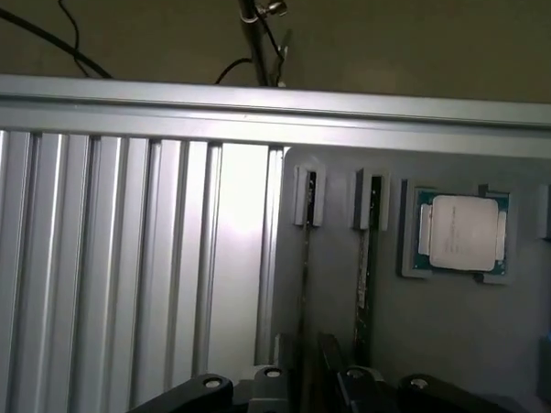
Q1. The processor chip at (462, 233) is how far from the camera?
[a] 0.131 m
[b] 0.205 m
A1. b

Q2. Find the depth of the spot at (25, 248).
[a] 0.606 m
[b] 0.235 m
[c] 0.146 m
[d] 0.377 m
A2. b

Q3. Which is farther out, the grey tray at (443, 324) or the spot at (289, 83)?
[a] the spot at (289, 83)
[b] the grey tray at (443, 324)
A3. a

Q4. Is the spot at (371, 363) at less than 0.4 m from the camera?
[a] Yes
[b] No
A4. a

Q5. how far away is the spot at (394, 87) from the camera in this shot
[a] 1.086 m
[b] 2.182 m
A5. a

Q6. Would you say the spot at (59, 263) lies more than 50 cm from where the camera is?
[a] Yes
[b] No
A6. b

